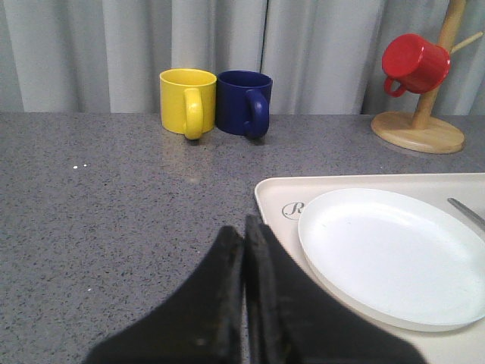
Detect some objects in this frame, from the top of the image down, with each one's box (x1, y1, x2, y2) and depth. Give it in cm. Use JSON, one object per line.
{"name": "wooden mug rack", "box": [371, 0, 466, 154], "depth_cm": 63.3}
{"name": "red mug", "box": [382, 33, 450, 97], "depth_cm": 51.7}
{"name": "yellow mug", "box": [160, 68, 217, 140], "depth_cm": 53.9}
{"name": "dark blue mug", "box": [216, 71, 273, 139], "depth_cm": 56.0}
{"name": "beige tray", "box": [255, 173, 485, 364], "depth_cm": 44.2}
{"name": "white plate", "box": [299, 188, 485, 331], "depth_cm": 36.6}

